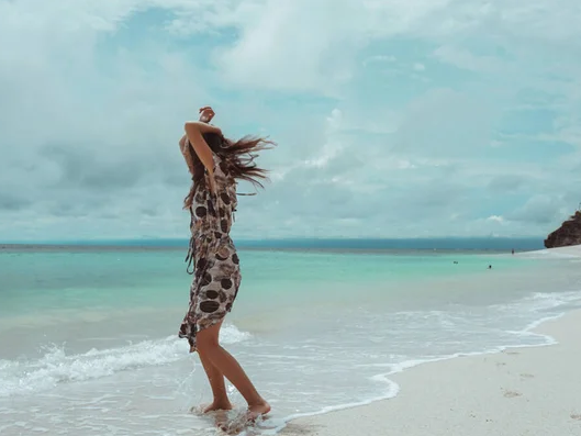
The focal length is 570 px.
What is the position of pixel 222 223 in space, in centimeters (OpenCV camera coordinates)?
(-49, 4, 406)

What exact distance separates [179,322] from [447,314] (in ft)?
17.6

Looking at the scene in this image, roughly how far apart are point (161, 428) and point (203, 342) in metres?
0.73

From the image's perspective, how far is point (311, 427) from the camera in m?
3.99

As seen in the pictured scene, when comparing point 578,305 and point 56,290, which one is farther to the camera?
point 56,290

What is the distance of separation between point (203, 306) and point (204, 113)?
1417 mm

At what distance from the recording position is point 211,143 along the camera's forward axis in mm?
4117

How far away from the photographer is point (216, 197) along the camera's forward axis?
13.3 feet

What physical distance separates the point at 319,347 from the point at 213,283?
406 cm

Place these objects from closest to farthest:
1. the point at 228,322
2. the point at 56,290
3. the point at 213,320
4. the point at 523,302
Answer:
the point at 213,320 < the point at 228,322 < the point at 523,302 < the point at 56,290

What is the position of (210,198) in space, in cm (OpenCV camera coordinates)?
(-58, -14, 407)

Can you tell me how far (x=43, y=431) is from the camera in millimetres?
4125

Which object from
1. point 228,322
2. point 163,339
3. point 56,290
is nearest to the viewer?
point 163,339

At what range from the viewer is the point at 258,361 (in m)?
6.74

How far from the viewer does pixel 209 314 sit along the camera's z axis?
12.9ft

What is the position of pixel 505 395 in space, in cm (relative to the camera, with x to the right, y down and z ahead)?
(177, 146, 470)

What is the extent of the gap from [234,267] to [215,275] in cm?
16

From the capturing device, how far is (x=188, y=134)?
3968 millimetres

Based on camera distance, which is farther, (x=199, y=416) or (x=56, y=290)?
(x=56, y=290)

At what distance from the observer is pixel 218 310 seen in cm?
394

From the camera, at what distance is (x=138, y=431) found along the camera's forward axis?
408 centimetres

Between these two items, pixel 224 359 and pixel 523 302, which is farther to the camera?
pixel 523 302

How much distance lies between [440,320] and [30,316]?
804 centimetres
